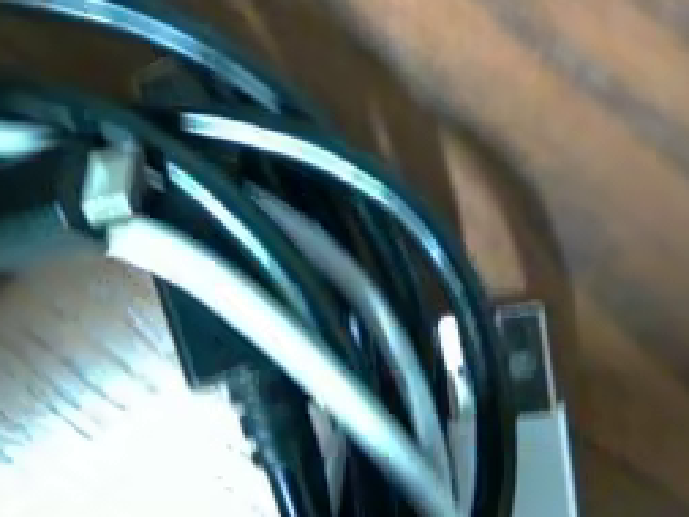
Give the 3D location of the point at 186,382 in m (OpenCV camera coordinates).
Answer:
(-0.021, 0.016, 0.113)

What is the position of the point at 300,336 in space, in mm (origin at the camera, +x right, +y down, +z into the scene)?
(-5, 8, 95)

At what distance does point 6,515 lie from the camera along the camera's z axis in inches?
4.52

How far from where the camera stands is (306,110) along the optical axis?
10.6 centimetres

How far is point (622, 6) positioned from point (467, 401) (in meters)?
0.050

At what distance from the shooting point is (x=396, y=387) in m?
0.102

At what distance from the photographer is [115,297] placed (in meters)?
0.115

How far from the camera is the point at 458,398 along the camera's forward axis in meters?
0.104

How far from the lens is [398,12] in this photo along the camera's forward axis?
0.112 meters

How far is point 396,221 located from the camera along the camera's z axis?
10.2 cm

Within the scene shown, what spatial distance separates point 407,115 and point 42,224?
0.046 meters

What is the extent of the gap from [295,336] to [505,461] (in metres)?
0.029

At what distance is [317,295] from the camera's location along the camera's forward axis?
9.9cm
